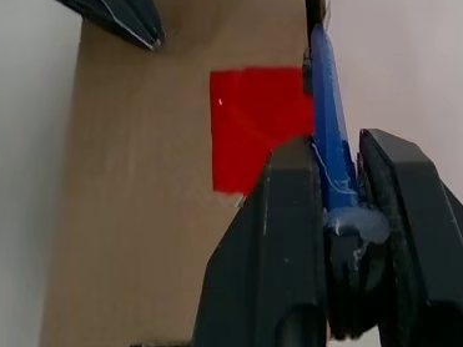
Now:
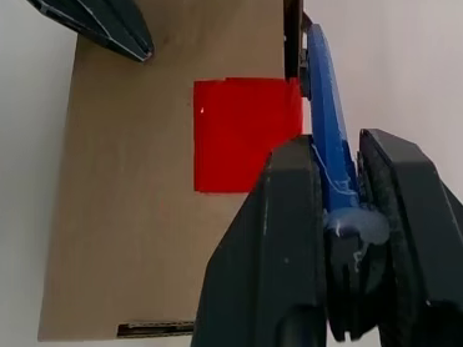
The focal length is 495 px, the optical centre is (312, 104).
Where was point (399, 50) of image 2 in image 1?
[423, 45]
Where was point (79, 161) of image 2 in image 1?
[83, 160]
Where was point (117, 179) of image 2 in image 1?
[126, 179]
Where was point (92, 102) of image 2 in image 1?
[98, 97]
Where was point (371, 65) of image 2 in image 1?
[393, 61]
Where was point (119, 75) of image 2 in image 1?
[127, 67]
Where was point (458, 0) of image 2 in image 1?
out of view
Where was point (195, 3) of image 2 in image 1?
out of view
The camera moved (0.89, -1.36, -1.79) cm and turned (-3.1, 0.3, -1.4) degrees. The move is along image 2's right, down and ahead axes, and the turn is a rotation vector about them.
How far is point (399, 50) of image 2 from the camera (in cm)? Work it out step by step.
In image 1: (423, 45)
Lens distortion: small
Corrected for the turn = (423, 45) rotated by (3.1, -0.3, 1.4) degrees = (423, 20)
Shift in y = 20 − 50 = -30 px
Pixels from centre = 20 − 104 = -84 px
Depth = (focal length × move down − pixels from centre × move ahead) / shift = (495 × (-1.36) − (-84) × (-1.79)) / (-30) = (-673.2 − 150.36) / (-30) = -823.56 / (-30) = 27.5 cm
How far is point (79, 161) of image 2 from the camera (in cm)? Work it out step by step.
In image 1: (83, 160)
Lens distortion: small
Corrected for the turn = (83, 160) rotated by (3.1, -0.3, 1.4) degrees = (80, 127)
Shift in y = 127 − 161 = -34 px
Pixels from centre = 127 − 104 = 23 px
Depth = (focal length × move down − pixels from centre × move ahead) / shift = (495 × (-1.36) − 23 × (-1.79)) / (-34) = (-673.2 − (-41.17)) / (-34) = -632.03 / (-34) = 18.6 cm
